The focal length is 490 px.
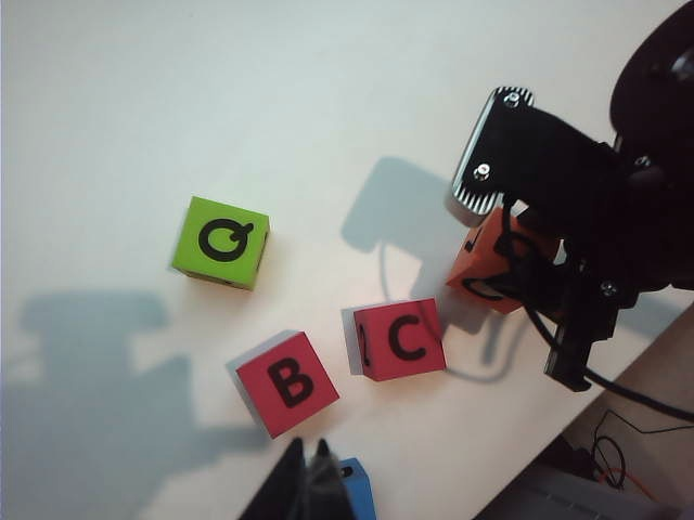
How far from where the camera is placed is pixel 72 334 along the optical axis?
35.3cm

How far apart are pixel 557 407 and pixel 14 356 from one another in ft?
1.341

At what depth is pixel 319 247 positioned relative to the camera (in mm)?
388

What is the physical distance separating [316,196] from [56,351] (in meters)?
0.218

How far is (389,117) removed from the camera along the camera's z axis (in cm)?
41.2

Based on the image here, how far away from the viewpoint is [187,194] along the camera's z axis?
379 mm

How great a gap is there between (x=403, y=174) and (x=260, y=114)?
126mm

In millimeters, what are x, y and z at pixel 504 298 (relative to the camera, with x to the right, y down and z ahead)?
(108, 27, 357)

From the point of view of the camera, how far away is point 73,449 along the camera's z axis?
0.343m

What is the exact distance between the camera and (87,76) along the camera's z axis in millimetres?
379

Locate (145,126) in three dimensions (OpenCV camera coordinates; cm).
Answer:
(-16.2, -10.4, 38.1)

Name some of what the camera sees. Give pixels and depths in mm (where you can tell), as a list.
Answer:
- blue cube (356, 490)
- held orange block (488, 271): 323 mm
- lime-green cube (220, 242): 328 mm

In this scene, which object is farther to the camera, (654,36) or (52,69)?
(52,69)

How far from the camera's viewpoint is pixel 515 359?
15.75 inches

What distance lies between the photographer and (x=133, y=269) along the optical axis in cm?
36.5

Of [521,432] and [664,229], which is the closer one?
[664,229]

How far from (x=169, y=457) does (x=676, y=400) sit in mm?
1340

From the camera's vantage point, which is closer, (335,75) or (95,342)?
(95,342)
